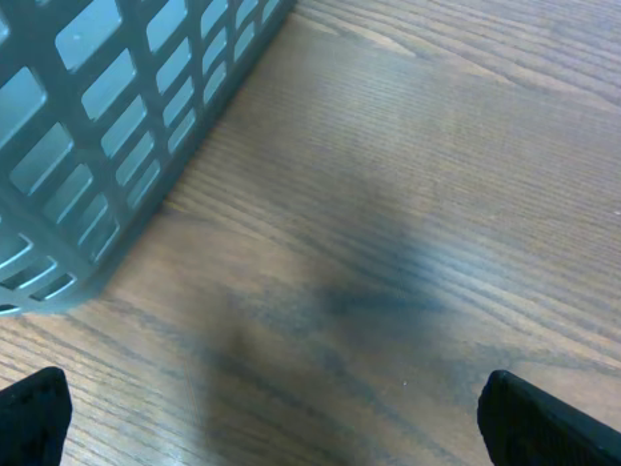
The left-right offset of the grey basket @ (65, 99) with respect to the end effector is six centimetres left.
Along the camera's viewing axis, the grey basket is thirteen centimetres out.
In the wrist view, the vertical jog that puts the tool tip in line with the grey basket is five centimetres up.
